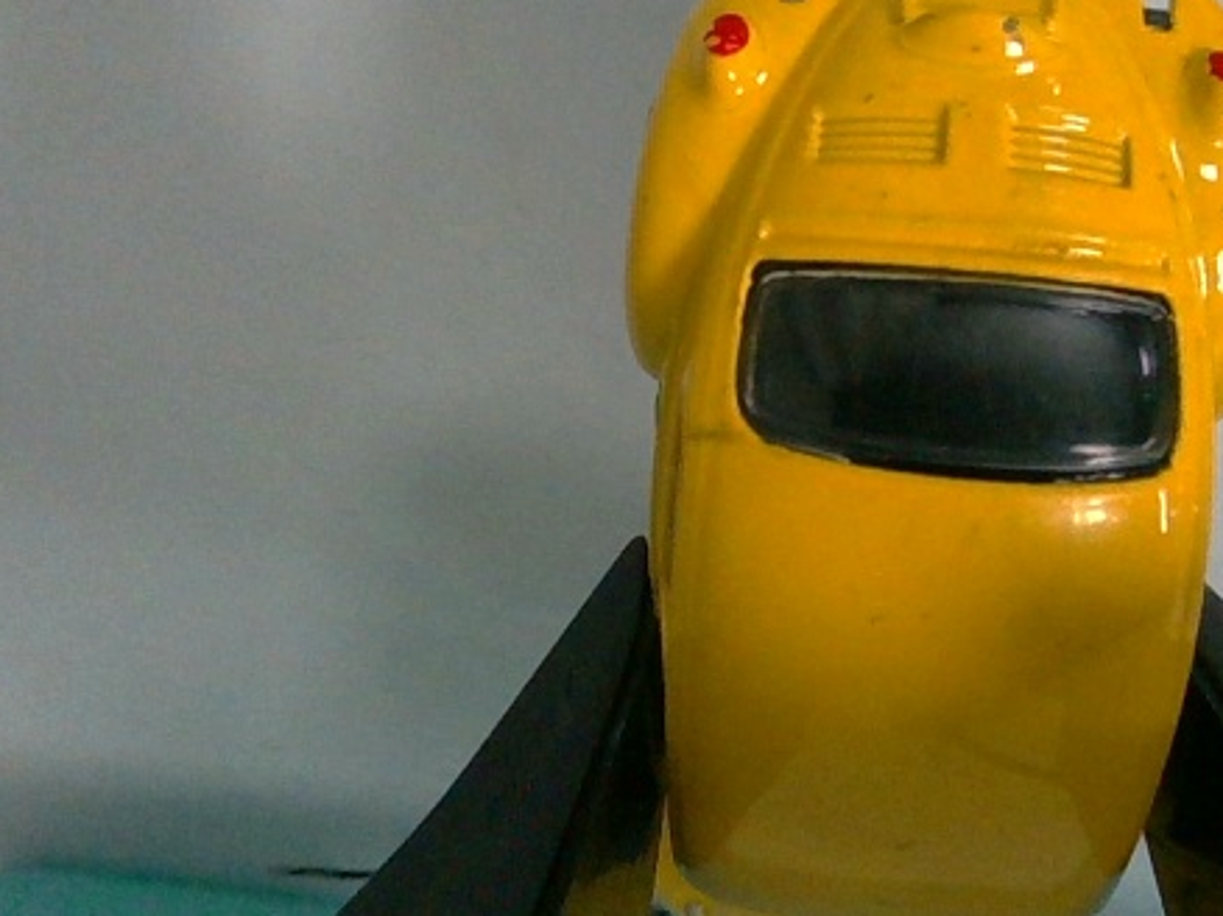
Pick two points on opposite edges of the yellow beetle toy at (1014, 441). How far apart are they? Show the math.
Actual size ≈ 3.6 cm
Edge pixels: (660, 441), (1213, 441)
Size in pixels = 1213 − 660 = 553 px
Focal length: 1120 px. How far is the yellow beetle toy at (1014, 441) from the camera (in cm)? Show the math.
Distance = focal length × actual size / size in pixels = 1120 × 3.6 / 553 = 7.3 cm
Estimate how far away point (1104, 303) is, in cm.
6.9
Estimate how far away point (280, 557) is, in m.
0.18
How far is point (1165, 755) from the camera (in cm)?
7.4
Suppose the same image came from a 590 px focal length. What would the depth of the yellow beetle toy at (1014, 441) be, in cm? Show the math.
Distance = focal length × actual size / size in pixels = 590 × 3.6 / 553 = 3.8 cm
